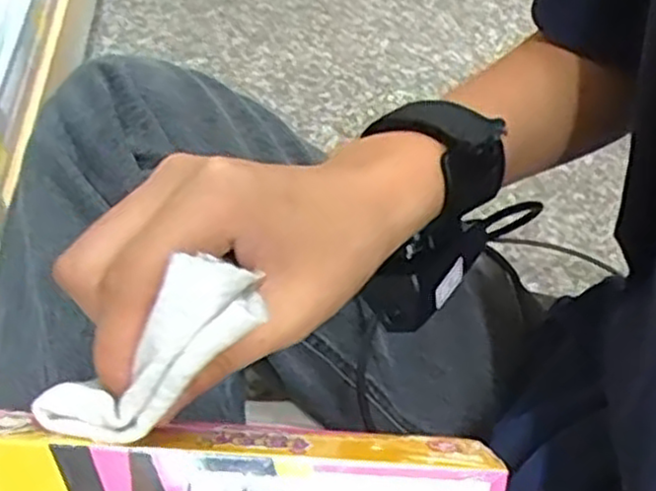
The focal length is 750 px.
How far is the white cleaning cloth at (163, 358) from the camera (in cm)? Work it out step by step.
Edges: (69, 437), (239, 267)
Physical size ≈ 7.1 cm
Size in the image = √((239 − 69)² + (437 − 267)²) = 240 px
Distance from the camera = focal length × physical size / size in the image = 750 × 7.1 / 240 = 22.2 cm
